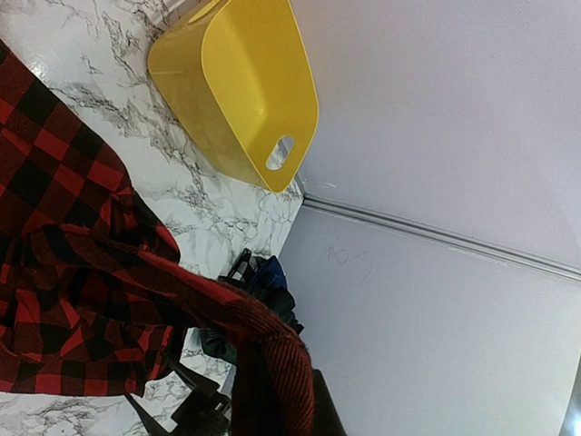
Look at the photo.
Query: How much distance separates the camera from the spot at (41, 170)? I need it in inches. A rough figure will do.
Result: 9 in
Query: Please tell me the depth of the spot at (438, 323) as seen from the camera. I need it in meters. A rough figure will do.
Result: 0.72 m
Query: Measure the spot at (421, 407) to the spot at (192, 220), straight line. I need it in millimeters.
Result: 702 mm
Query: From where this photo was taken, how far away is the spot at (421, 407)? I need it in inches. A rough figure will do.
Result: 25 in
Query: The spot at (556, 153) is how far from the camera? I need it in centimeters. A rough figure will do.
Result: 39 cm
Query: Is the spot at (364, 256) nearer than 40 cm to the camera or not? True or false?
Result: false
